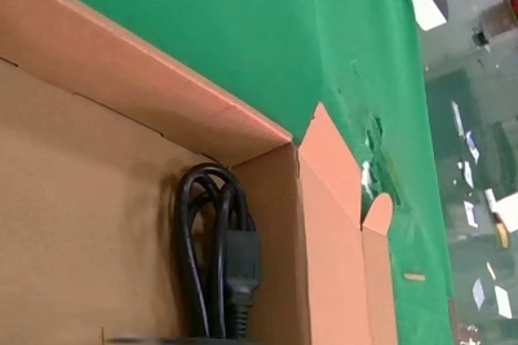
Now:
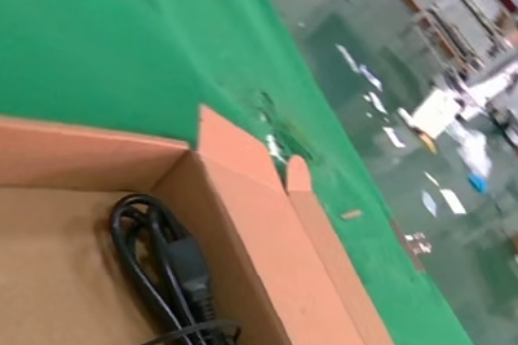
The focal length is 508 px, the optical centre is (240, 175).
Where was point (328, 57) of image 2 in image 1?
[438, 110]
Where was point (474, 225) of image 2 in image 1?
[513, 334]
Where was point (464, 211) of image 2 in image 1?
[509, 316]
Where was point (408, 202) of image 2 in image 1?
[460, 283]
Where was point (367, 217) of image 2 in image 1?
[429, 286]
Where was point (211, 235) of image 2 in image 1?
[276, 241]
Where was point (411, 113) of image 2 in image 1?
[497, 197]
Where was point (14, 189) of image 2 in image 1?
[102, 108]
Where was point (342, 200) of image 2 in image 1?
[411, 259]
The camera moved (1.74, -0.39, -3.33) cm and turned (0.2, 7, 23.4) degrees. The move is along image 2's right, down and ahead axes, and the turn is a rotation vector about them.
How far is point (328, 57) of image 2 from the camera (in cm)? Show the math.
Match in image 1: (438, 110)
Lens distortion: small
Without the rotation = (438, 110) rotated by (-0.2, -7, -23.4) degrees = (331, 55)
Parallax in x = 331 − 328 = 3 px, too small to triangulate
Depth by eye ≈ 352.3 cm
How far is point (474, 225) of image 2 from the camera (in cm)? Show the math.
Match in image 1: (513, 334)
Lens distortion: small
Without the rotation = (513, 334) rotated by (-0.2, -7, -23.4) degrees = (477, 224)
Parallax in x = 477 − 474 = 3 px, too small to triangulate
Depth by eye ≈ 354.4 cm
